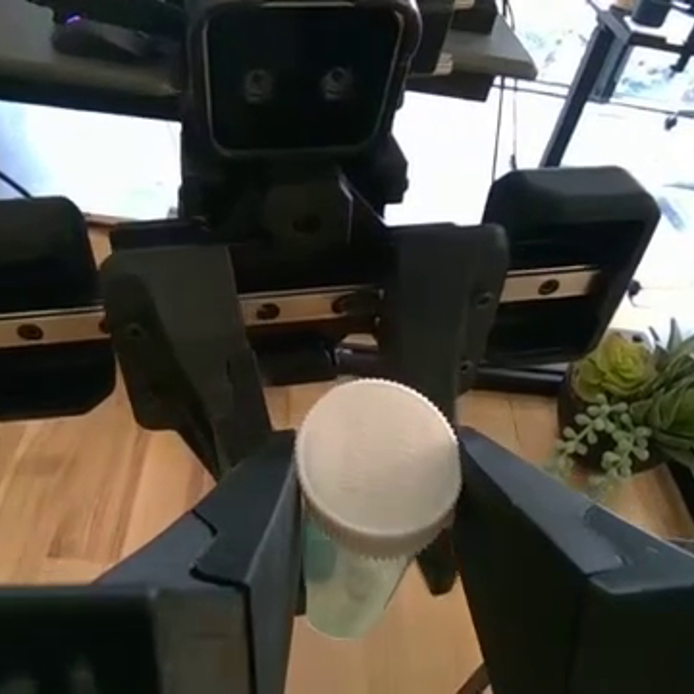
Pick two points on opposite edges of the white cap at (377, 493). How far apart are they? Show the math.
Actual size ≈ 2.7 cm
Endpoints: (377, 380), (377, 556)
Apparent size = 556 - 380 = 176 px
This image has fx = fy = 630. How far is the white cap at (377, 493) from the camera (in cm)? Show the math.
Depth = focal length · actual size / apparent size = 630 · 2.7 / 176 = 9.7 cm
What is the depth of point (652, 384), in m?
0.440
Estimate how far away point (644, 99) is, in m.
3.279
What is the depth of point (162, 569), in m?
0.061
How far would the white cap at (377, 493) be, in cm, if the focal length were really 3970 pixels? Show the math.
Depth = focal length · actual size / apparent size = 3970 · 2.7 / 176 = 60.9 cm
